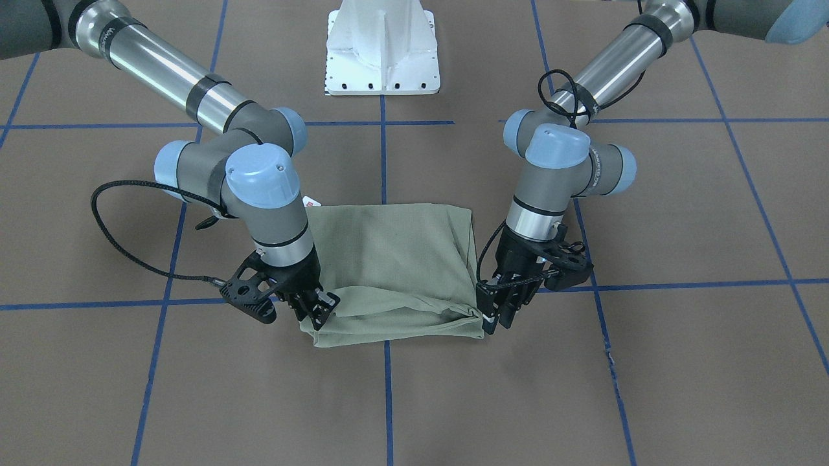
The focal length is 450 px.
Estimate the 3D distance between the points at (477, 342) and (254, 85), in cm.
75.3
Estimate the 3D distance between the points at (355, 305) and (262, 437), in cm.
25.8
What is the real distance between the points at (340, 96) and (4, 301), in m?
0.744
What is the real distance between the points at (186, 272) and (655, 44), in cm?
91.6
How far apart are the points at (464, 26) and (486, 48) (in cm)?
8.1
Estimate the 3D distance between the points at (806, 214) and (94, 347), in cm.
141.8
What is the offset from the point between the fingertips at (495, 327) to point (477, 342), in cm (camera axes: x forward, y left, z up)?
6.2, 2.1, -4.0
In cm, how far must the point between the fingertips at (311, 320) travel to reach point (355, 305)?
7.8
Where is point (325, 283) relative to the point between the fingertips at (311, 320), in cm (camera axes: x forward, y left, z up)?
7.1, -0.9, 5.4
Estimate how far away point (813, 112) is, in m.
1.071
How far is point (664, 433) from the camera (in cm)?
75.4
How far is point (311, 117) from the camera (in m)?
1.005
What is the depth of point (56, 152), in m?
0.925
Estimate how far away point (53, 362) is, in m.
0.756
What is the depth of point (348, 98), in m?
1.021
